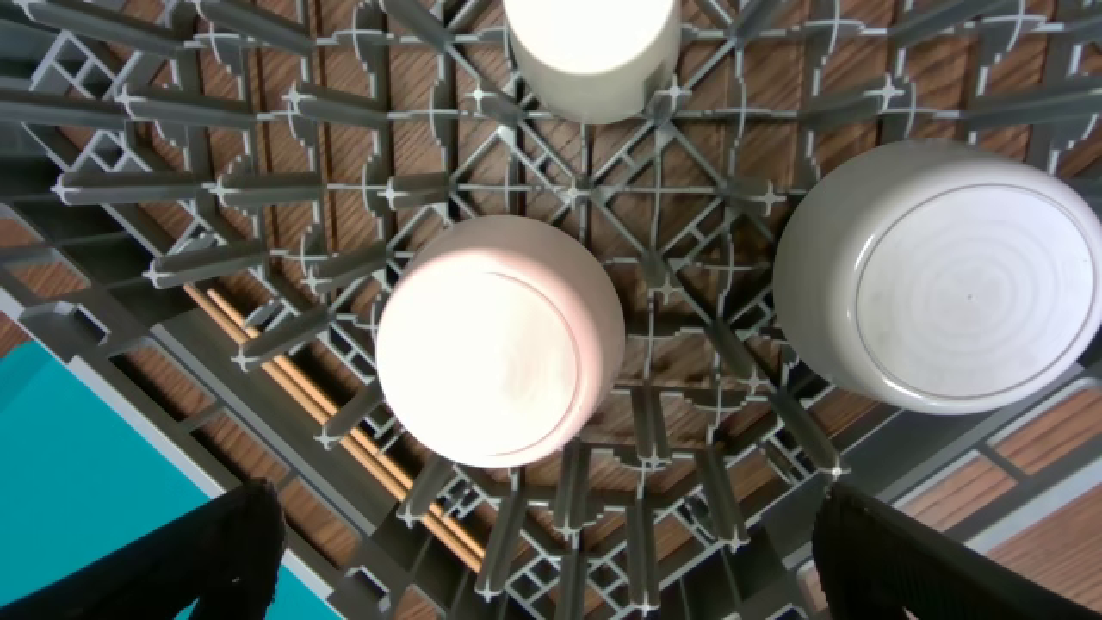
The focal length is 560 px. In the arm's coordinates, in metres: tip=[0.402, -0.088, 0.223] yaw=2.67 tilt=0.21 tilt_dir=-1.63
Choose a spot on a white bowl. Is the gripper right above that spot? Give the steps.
White bowl: pixel (500, 345)
Going straight down, the gripper lands at: (577, 315)
Gap right in the image ≈ -0.031 m
Gap up in the image ≈ -0.012 m
Image right, in the arm's axes = (cos(yaw), sin(yaw)) = (cos(2.67), sin(2.67)) = (-0.891, 0.454)
Image up, in the arm's axes = (-sin(yaw), cos(yaw)) = (-0.454, -0.891)
Move = gap right × image right + gap up × image up = -0.031 × (-0.891, 0.454) + (-0.012) × (-0.454, -0.891) = (0.033, -0.003) m
New position = tip + move = (0.402, -0.088) + (0.033, -0.003) = (0.435, -0.091) m
Distance to move = √(0.033² + (-0.003)²) = 0.033 m
Lined up (within 0.02 m)? 0.033 ≥ 0.02, so no
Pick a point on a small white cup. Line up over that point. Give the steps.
Small white cup: pixel (939, 264)
Going straight down, the gripper lands at: (577, 315)
Gap right in the image ≈ 0.134 m
Gap up in the image ≈ 0.025 m
Image right, in the arm's axes = (cos(yaw), sin(yaw)) = (cos(2.67), sin(2.67)) = (-0.891, 0.454)
Image up, in the arm's axes = (-sin(yaw), cos(yaw)) = (-0.454, -0.891)
Move = gap right × image right + gap up × image up = 0.134 × (-0.891, 0.454) + 0.025 × (-0.454, -0.891) = (-0.131, 0.039) m
New position = tip + move = (0.402, -0.088) + (-0.131, 0.039) = (0.271, -0.049) m
Distance to move = √((-0.131)² + 0.039²) = 0.137 m
Lined up before moving (within 0.02 m)? 0.137 ≥ 0.02, so no
